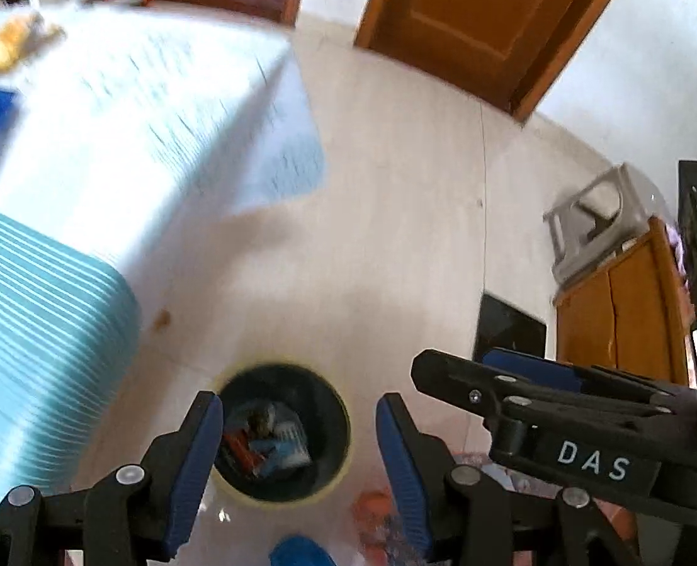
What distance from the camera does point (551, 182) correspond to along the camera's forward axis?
1.75m

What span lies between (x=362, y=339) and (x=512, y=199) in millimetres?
986

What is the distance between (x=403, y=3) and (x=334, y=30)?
427 millimetres

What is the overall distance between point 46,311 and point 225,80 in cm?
22.1

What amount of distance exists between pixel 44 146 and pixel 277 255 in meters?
0.89

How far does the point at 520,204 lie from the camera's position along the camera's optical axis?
155.6cm

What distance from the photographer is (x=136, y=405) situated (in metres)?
0.79

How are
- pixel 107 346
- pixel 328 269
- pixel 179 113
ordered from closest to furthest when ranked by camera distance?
pixel 107 346 < pixel 179 113 < pixel 328 269

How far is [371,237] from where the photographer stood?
4.013 feet

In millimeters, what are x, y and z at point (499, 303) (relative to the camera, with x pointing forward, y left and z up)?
(1259, -521, -67)

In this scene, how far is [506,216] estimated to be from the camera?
148.7 cm

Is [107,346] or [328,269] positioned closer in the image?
[107,346]

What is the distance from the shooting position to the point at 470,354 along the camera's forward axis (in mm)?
1137

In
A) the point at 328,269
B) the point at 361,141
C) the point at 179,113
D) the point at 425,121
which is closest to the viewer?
the point at 179,113

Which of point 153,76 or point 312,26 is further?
point 312,26

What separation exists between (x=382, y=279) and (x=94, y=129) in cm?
99.0

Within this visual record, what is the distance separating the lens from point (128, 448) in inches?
29.06

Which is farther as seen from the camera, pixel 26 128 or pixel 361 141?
pixel 361 141

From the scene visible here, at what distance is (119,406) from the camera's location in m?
0.77

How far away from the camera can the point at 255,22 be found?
1748mm

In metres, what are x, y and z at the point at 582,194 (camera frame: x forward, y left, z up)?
(1.439, -1.030, 0.390)

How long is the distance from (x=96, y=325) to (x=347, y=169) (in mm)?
1248

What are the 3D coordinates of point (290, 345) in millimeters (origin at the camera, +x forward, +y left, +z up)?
(984, 149, -163)
